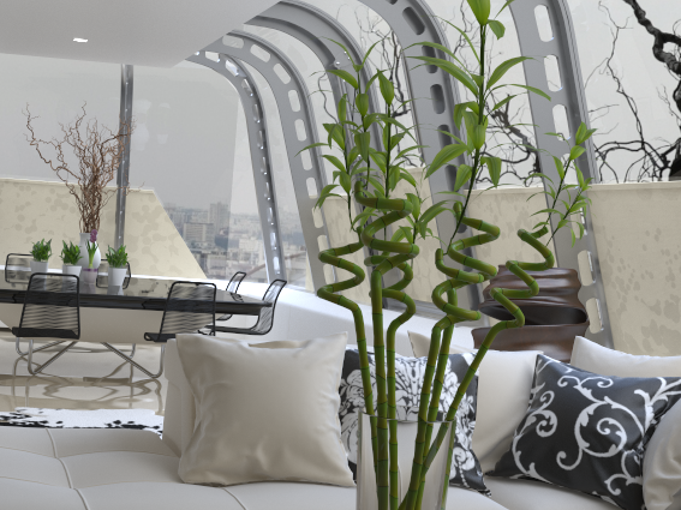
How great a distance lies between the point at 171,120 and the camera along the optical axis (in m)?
12.0

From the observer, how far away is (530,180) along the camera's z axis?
23.2ft

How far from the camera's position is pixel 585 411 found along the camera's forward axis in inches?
145

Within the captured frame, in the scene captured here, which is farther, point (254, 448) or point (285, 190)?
point (285, 190)

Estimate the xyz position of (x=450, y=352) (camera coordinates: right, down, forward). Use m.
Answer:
(0.41, 0.36, 3.99)

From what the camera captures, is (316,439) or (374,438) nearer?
(374,438)

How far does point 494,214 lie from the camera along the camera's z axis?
7.48 m

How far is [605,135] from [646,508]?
10.3 ft

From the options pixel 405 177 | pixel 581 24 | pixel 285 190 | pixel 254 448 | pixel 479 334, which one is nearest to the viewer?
pixel 405 177

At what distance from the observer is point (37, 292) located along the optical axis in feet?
24.4

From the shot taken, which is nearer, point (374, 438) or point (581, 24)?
point (374, 438)

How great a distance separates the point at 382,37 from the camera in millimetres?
8521

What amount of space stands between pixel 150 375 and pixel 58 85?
167 inches

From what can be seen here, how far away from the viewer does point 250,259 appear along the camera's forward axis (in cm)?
1260

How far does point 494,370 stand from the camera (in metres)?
3.98

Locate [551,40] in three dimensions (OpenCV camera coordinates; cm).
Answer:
(125, -127, 631)

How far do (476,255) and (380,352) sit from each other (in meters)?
5.89

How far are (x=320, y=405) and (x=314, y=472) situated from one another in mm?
222

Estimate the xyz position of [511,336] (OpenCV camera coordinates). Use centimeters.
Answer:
(86, 41, 538)

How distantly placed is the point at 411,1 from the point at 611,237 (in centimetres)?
246

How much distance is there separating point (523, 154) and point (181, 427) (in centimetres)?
387

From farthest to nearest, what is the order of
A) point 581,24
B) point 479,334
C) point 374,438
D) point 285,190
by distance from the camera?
point 285,190 → point 581,24 → point 479,334 → point 374,438

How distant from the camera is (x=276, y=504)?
3.20 meters
